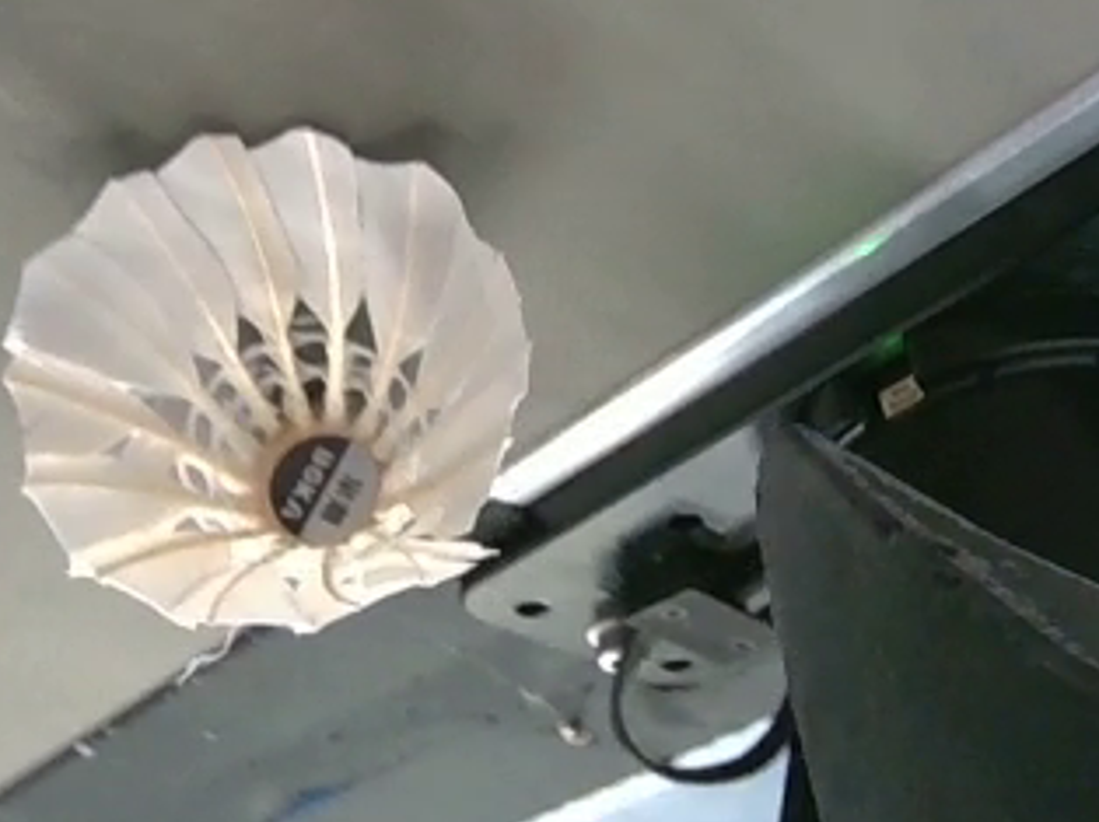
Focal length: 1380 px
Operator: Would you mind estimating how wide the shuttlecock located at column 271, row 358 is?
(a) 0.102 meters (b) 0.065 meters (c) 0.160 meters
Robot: (b)
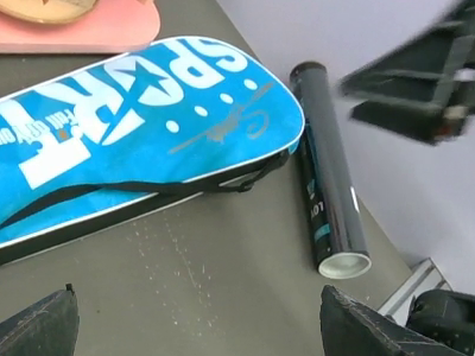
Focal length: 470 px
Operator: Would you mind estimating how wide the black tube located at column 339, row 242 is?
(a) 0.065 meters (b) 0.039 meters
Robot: (a)
